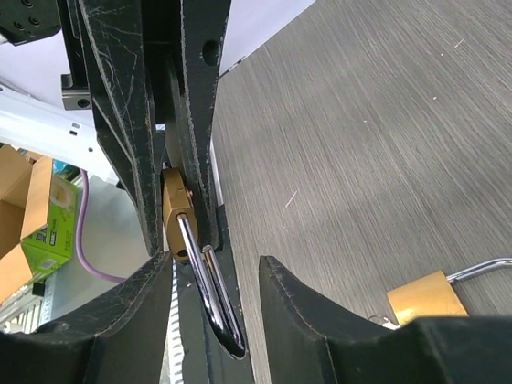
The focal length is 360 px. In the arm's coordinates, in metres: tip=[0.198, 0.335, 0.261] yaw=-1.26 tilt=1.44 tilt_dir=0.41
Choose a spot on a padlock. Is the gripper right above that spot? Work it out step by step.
Padlock: pixel (430, 296)
Going straight down, the gripper lands at: (214, 262)
Gap right in the picture ≈ 0.051 m
Gap up in the picture ≈ 0.036 m, after correcting for the viewing angle (in raw pixels, the point is below the landing spot)
Picture right, in the arm's axes = (cos(yaw), sin(yaw)) = (cos(-1.26), sin(-1.26)) = (0.306, -0.952)
Picture up, in the arm's axes = (-sin(yaw), cos(yaw)) = (0.952, 0.306)
Move = gap right * picture right + gap up * picture up = 0.051 * (0.306, -0.952) + 0.036 * (0.952, 0.306) = (0.050, -0.038) m
Target = tip + move = (0.198, 0.335) + (0.050, -0.038) = (0.248, 0.297) m
Length of the move = sqrt(0.050^2 + (-0.038)^2) = 0.063 m
Lined up (within 0.02 m)? 0.063 >= 0.02, so no
